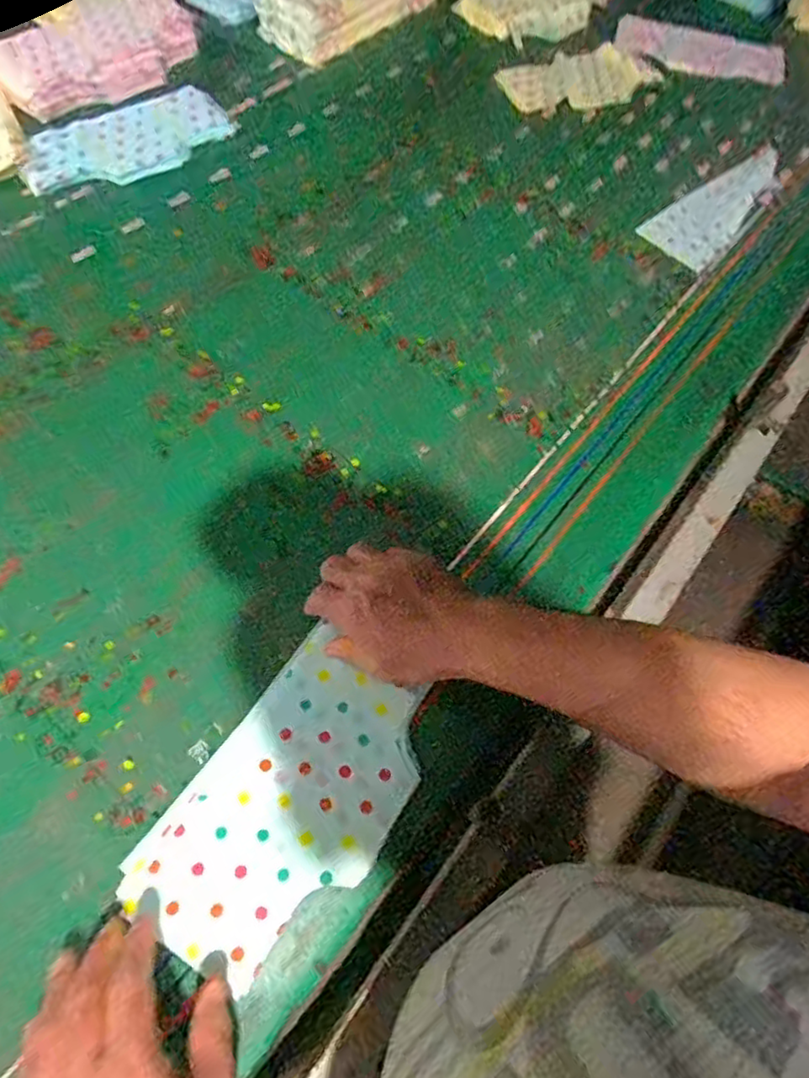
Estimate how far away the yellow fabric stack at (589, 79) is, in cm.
104.1
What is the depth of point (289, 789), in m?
0.487
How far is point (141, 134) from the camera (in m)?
0.865
